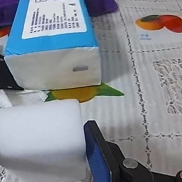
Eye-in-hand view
**Question:** Which is nearer to the camera, would you say: the blue tissue pack at x=54, y=38 or the spot at pixel x=25, y=131?
**Answer:** spot at pixel x=25, y=131

**Question:** For the white foam sponge at x=38, y=135 and the spot at pixel x=130, y=61, whose distance to the camera is larger?
**Answer:** spot at pixel x=130, y=61

**Question:** What distance separates the spot at pixel x=91, y=51 from the camera, in m? Leave out the unit.
**Answer:** 0.18

**Question:** Estimate the distance between the camera and the spot at pixel x=122, y=175. Answer in m. Leave out the unit.
**Answer:** 0.08

**Question:** distance camera the spot at pixel x=21, y=6
Answer in m. Leave out the unit.
**Answer:** 0.23

